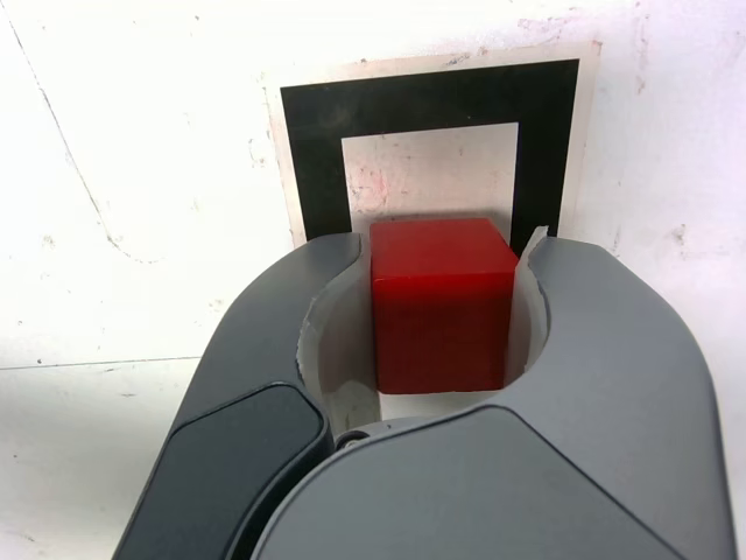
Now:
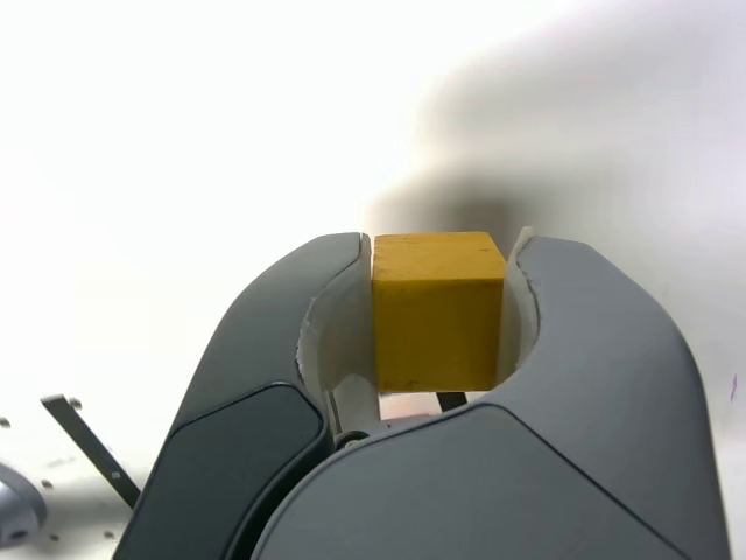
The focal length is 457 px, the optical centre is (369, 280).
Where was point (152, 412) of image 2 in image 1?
out of view
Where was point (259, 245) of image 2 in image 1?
out of view
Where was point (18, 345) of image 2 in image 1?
out of view
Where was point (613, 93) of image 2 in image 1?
out of view
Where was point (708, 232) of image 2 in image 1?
out of view
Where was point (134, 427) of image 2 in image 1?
out of view
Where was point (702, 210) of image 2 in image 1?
out of view
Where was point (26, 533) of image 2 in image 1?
out of view
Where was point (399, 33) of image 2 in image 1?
out of view
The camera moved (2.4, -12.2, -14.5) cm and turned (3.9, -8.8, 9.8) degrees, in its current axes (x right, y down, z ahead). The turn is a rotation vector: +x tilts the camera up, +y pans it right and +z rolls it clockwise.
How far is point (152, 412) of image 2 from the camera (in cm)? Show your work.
In image 1: out of view, so can't triangulate
Depth by eye ≈ 32.0 cm
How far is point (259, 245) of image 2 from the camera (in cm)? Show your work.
In image 1: out of view, so can't triangulate
Depth by eye ≈ 25.6 cm
